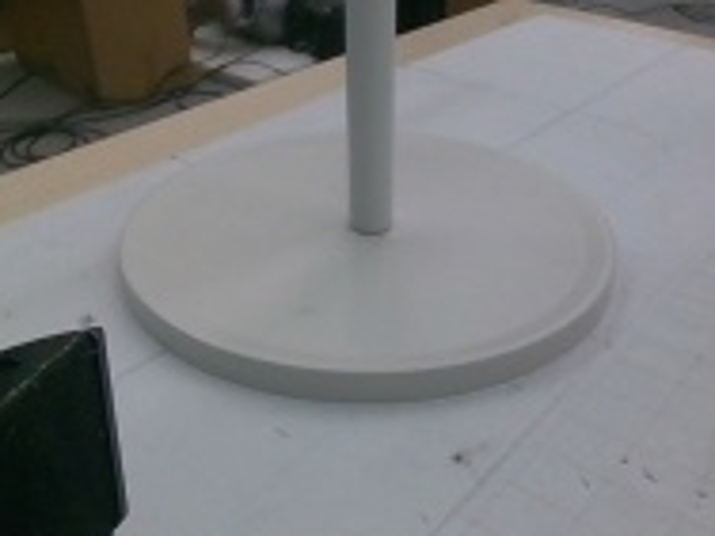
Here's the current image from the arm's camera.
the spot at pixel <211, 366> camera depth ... 28.7 cm
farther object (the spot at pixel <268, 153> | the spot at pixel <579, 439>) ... the spot at pixel <268, 153>
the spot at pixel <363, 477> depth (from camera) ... 24.4 cm
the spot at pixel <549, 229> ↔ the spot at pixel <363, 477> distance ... 16.1 cm
